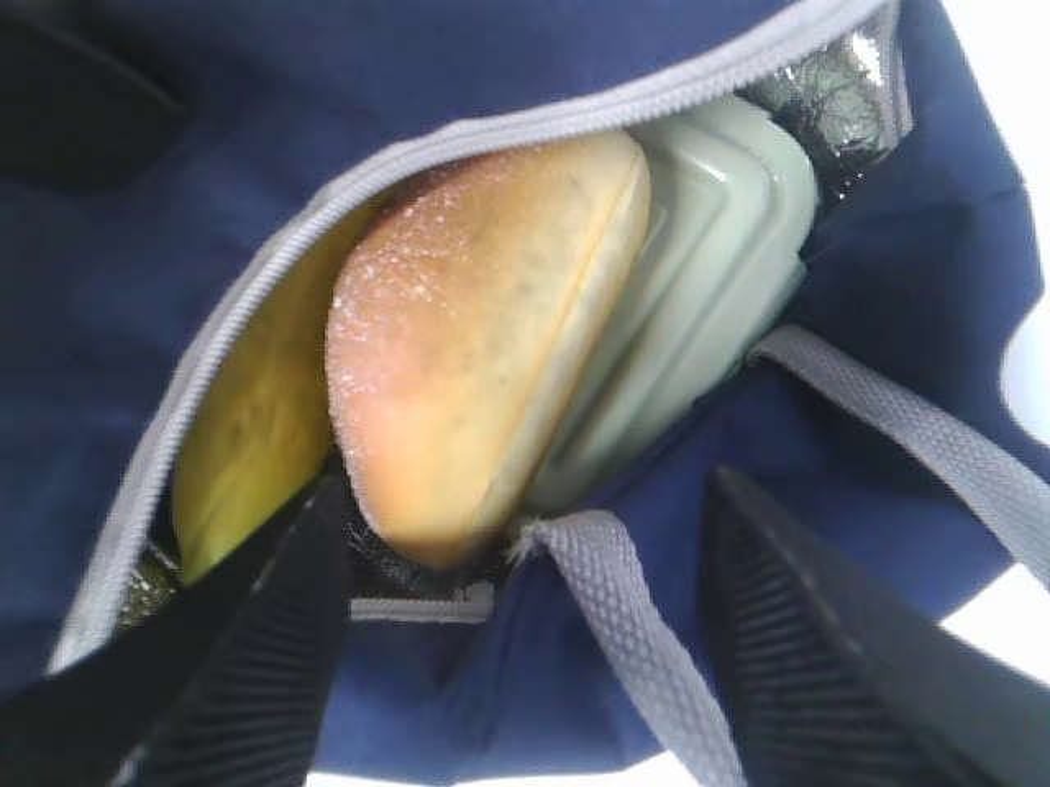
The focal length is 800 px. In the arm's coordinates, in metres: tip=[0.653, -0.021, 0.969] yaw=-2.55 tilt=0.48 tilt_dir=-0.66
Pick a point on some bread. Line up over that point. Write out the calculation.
Bread: at (476, 295)
Spot straight below the gripper: (569, 469)
Error right in the image ≈ -0.017 m
Error up in the image ≈ 0.043 m
Image right, in the arm's axes = (cos(yaw), sin(yaw)) = (cos(-2.55), sin(-2.55)) = (-0.830, -0.558)
Image up, in the arm's axes = (-sin(yaw), cos(yaw)) = (0.558, -0.830)
Move = error right × image right + error up × image up = -0.017 × (-0.830, -0.558) + 0.043 × (0.558, -0.830) = (0.038, -0.026) m
Goal = tip + move = (0.653, -0.021) + (0.038, -0.026) = (0.691, -0.047) m
Length of the move = √(0.038² + (-0.026)²) = 0.046 m
Lined up already (within 0.02 m)? 0.046 ≥ 0.02, so no
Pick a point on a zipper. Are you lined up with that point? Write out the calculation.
Zipper: at (635, 99)
Spot straight below the gripper: (569, 469)
Error right in the image ≈ 0.018 m
Error up in the image ≈ 0.070 m
Image right, in the arm's axes = (cos(yaw), sin(yaw)) = (cos(-2.55), sin(-2.55)) = (-0.830, -0.558)
Image up, in the arm's axes = (-sin(yaw), cos(yaw)) = (0.558, -0.830)
Move = error right × image right + error up × image up = 0.018 × (-0.830, -0.558) + 0.070 × (0.558, -0.830) = (0.024, -0.068) m
Goal = tip + move = (0.653, -0.021) + (0.024, -0.068) = (0.677, -0.089) m
Length of the move = √(0.024² + (-0.068)²) = 0.072 m
Lined up (within 0.02 m)? 0.072 ≥ 0.02, so no
